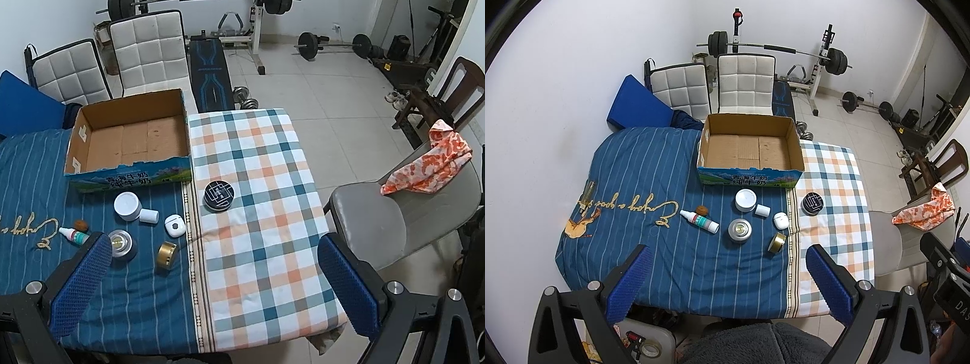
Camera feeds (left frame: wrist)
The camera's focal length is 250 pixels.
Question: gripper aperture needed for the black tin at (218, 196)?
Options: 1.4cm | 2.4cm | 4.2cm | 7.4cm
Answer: 7.4cm

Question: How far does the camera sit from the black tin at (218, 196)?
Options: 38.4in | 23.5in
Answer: 23.5in

